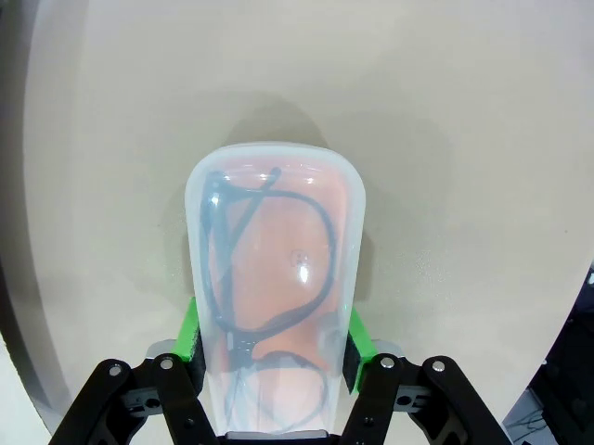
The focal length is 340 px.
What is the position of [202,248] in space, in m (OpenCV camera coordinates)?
(-0.033, 0.007, 0.113)

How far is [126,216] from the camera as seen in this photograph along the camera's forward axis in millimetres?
136

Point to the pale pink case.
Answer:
(274, 279)

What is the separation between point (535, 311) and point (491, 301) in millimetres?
40

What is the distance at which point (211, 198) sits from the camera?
10.9 centimetres

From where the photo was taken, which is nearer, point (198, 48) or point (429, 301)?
point (198, 48)

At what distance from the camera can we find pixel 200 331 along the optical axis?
4.74 inches

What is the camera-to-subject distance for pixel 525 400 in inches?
56.86

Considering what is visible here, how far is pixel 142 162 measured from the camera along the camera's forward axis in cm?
12.8

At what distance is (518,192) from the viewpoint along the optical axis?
135mm

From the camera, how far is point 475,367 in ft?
0.571

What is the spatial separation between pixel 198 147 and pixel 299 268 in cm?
6.2

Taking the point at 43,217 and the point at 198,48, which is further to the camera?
the point at 43,217

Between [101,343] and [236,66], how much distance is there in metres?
0.162

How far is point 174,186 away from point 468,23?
0.464 feet

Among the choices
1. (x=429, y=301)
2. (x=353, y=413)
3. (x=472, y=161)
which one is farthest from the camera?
(x=429, y=301)

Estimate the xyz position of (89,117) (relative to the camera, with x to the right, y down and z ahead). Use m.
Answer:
(-0.089, -0.048, 0.120)

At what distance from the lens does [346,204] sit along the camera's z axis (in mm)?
111
